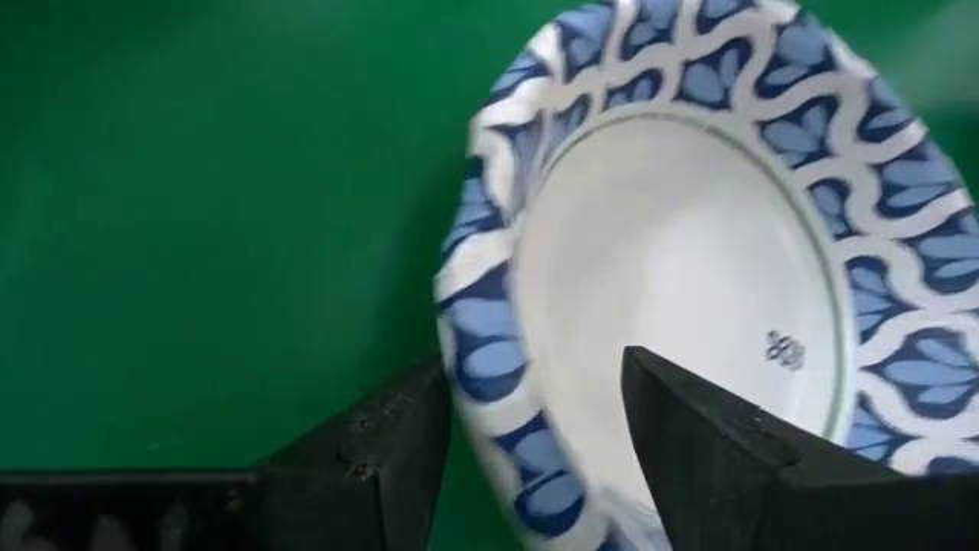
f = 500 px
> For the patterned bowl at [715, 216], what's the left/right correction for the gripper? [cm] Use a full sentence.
The side-to-side move that centers the gripper on the patterned bowl at [715, 216] is 6.6 cm to the right.
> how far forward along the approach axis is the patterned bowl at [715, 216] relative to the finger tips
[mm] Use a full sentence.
In the pointing direction, the distance still to close between the jaws and the patterned bowl at [715, 216] is 71 mm.
